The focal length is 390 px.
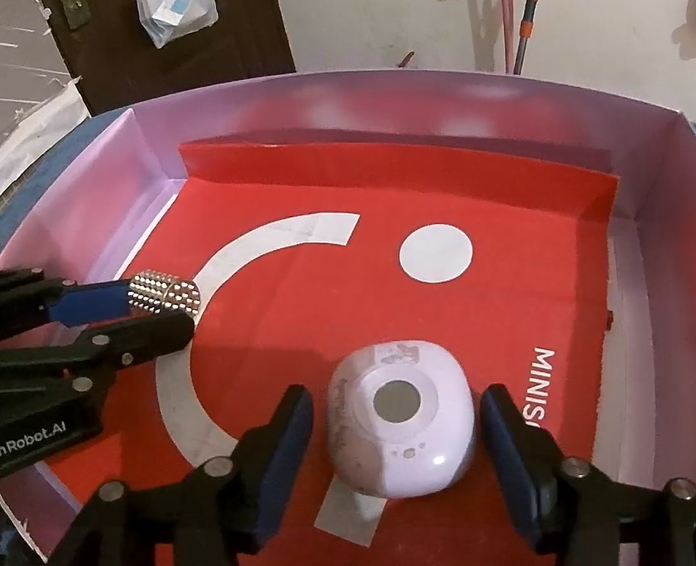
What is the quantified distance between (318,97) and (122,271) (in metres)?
0.16

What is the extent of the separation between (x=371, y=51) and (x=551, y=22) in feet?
2.03

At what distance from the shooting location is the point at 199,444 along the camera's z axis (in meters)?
0.14

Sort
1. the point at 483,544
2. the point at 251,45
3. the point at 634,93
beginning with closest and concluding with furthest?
1. the point at 483,544
2. the point at 634,93
3. the point at 251,45

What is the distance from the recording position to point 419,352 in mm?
114

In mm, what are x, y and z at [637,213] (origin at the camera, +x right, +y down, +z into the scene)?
(141, -36, 150)

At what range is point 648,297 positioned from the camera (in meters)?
0.13

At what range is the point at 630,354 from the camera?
0.390 feet

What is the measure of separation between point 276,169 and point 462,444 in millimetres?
175

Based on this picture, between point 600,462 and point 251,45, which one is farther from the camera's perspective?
point 251,45

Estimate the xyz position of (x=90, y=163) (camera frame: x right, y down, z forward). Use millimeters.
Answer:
(-166, -76, 199)

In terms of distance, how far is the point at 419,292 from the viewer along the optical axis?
15.9cm

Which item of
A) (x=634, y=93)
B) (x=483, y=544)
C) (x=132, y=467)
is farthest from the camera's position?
(x=634, y=93)

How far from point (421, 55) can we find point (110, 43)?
0.96 metres

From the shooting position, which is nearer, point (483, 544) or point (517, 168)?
point (483, 544)

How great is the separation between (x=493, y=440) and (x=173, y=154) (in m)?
0.26

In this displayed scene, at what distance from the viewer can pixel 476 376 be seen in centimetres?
13.1

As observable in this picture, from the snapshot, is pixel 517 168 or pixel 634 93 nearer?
pixel 517 168

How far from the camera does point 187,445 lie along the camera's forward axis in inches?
5.48

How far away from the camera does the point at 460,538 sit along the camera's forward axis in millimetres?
98

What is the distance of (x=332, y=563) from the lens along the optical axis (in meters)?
0.10

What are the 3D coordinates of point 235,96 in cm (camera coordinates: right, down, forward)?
(-6.4, -10.1, 18.8)
